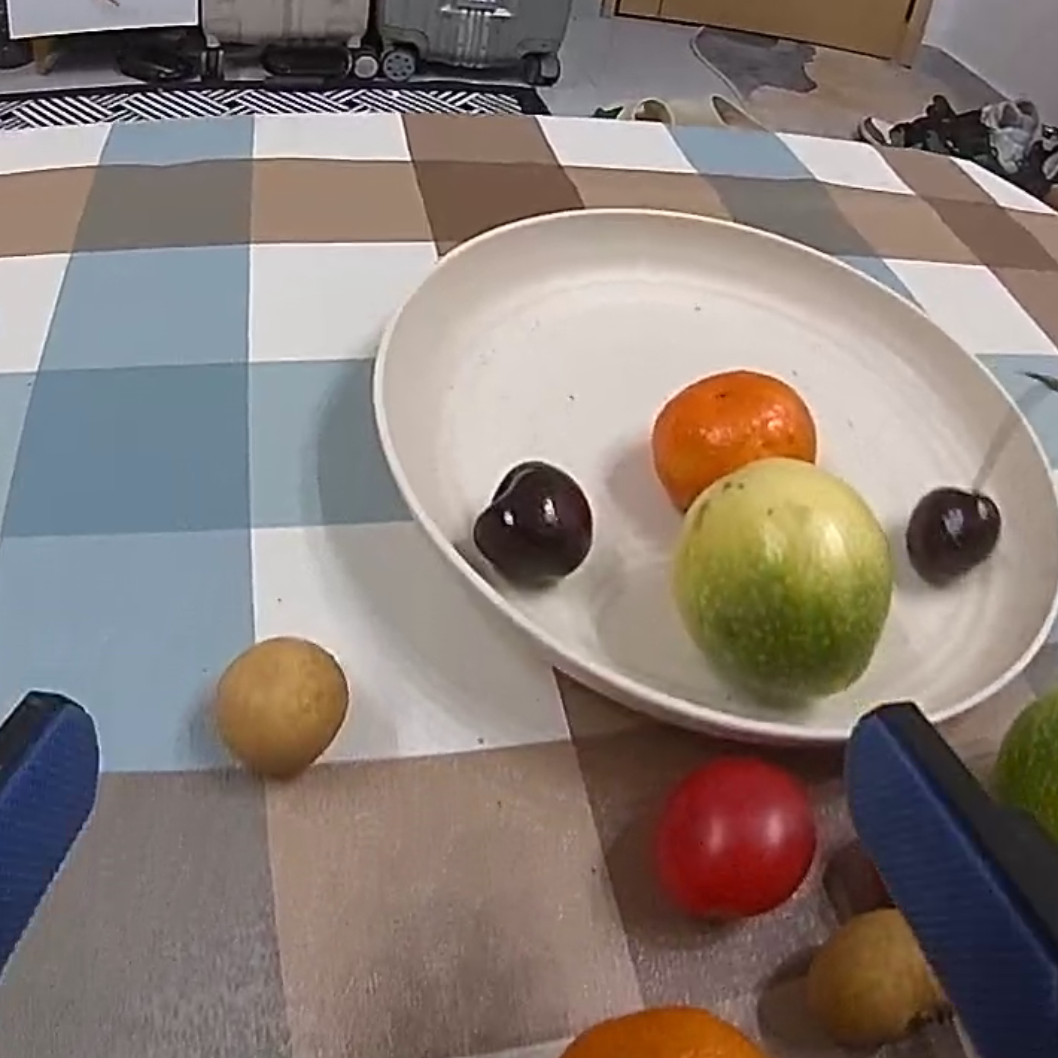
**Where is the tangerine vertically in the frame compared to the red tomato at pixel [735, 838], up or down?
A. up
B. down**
A

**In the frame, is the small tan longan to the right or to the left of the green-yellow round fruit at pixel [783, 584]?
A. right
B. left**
B

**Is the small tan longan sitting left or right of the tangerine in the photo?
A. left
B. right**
A

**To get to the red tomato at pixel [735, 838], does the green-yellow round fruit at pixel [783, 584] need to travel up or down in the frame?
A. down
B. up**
A

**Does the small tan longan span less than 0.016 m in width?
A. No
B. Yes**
A

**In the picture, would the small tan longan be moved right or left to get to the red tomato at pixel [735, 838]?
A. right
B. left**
A

